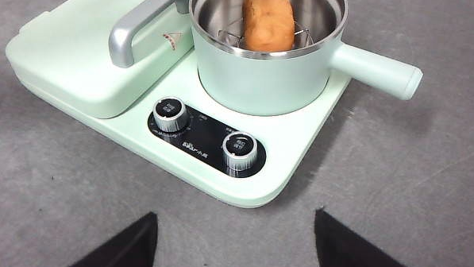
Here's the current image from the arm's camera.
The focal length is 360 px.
Vertical direction in the photo, the pot @ 267,67 to the orange-brown potato: up.
From the jaws, the pot @ 267,67 is off to the right as seen in the photo.
From the camera's view, the hand is located, with respect to the orange-brown potato, on the left.
